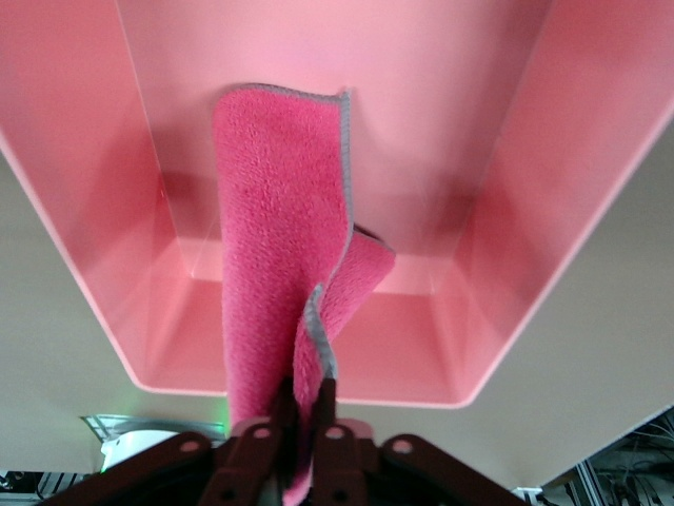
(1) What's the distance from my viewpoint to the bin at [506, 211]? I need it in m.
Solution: 0.240 metres
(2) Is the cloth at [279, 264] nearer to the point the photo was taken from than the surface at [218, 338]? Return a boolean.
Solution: true
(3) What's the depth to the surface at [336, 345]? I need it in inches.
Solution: 12.9 inches
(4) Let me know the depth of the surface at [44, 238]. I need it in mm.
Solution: 322 millimetres
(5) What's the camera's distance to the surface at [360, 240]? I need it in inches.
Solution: 11.6 inches
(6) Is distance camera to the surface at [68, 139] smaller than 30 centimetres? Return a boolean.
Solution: true
